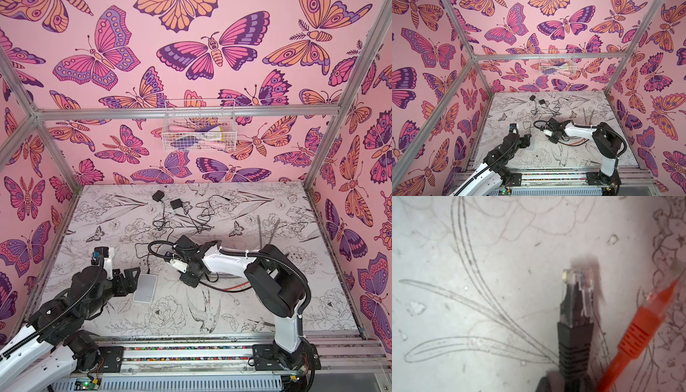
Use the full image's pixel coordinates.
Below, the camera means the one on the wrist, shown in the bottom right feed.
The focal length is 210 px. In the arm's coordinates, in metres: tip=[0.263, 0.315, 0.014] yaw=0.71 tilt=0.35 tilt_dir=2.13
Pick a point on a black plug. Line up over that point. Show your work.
Black plug: at (576, 308)
Going straight down, the gripper lands at: (561, 388)
Gap right in the picture: about 0.006 m
Gap up in the picture: about 0.037 m
Picture right, in the arm's axes = (cos(yaw), sin(yaw)) = (cos(0.71), sin(0.71)) = (0.758, 0.652)
Picture up, in the arm's axes = (-sin(yaw), cos(yaw)) = (-0.652, 0.758)
Move = gap right * picture right + gap up * picture up = 0.006 * (0.758, 0.652) + 0.037 * (-0.652, 0.758) = (-0.020, 0.032) m
New position = tip + move = (0.263, 0.315) + (-0.020, 0.032) = (0.243, 0.347) m
Distance to move = sqrt((-0.020)^2 + 0.032^2) = 0.038 m
Lined up before moving (within 0.02 m)? 0.038 >= 0.02, so no
